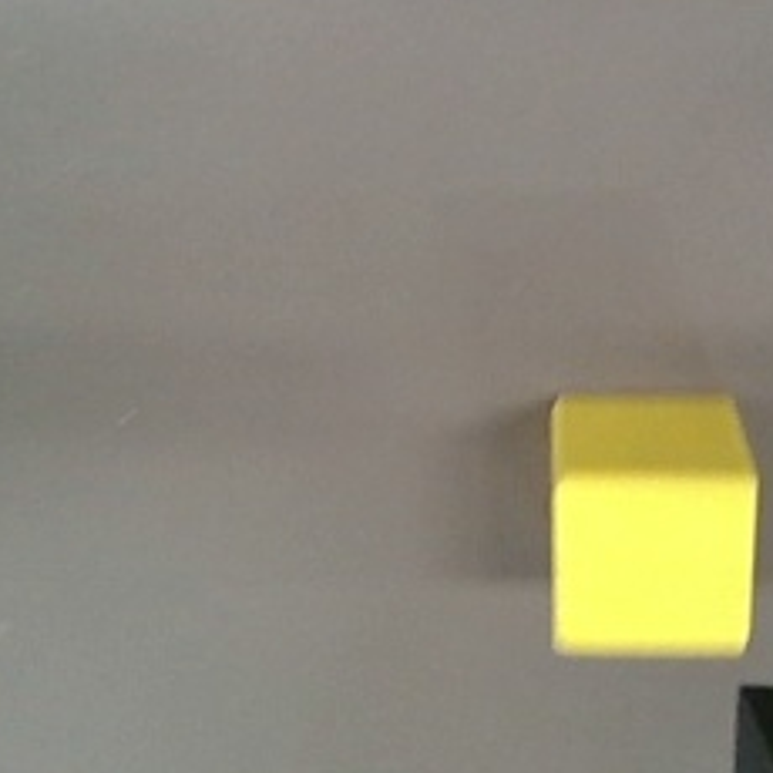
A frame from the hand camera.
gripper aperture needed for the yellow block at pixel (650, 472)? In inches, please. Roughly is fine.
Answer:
2 inches
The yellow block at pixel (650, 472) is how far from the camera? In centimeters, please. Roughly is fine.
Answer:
32 centimeters
